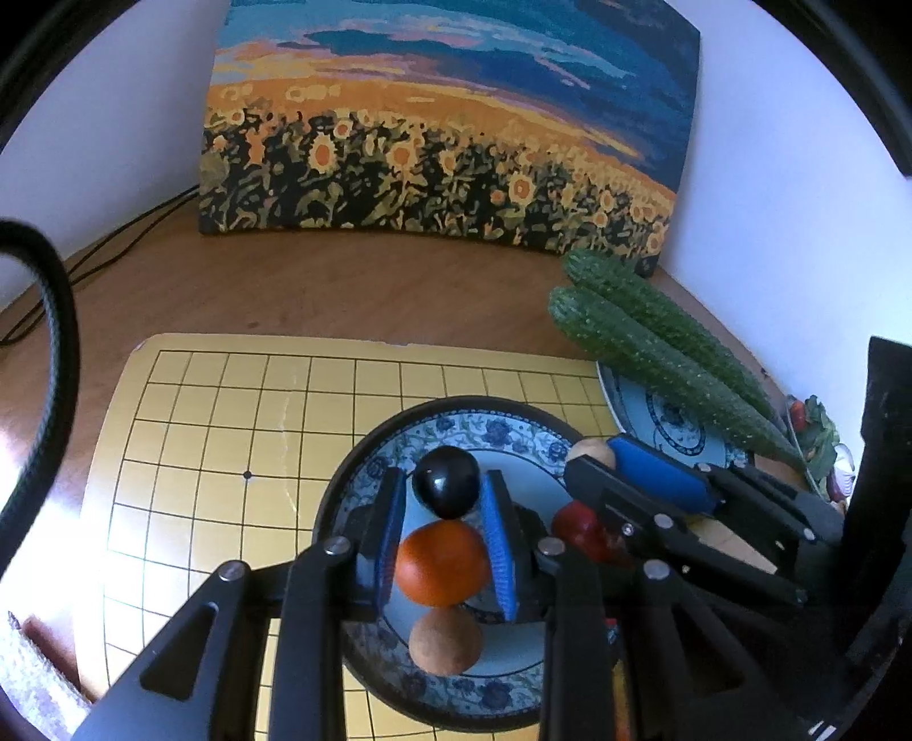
Trimming the picture strip by strip from its top, does the sunflower painting survive longer than the brown fruit at pixel (x=445, y=642)?
a) no
b) yes
Answer:
a)
For a grab at the centre of this view, which way should the robot correct to get the yellow grid board at pixel (x=228, y=411), left or right?
a) left
b) right
Answer:
a)
In a depth map from this camera where larger values mean farther, would the sunflower painting have a smaller value than the orange fruit at pixel (x=442, y=565)?
a) yes
b) no
Answer:
b)
After rotating the image 180 degrees, would the brown fruit at pixel (x=445, y=642) be shown lower than the sunflower painting?
a) no
b) yes
Answer:
a)
If the image were rotated by four quarter turns, would the yellow grid board at pixel (x=228, y=411) sit on the right or left?
a) right
b) left
Answer:
b)
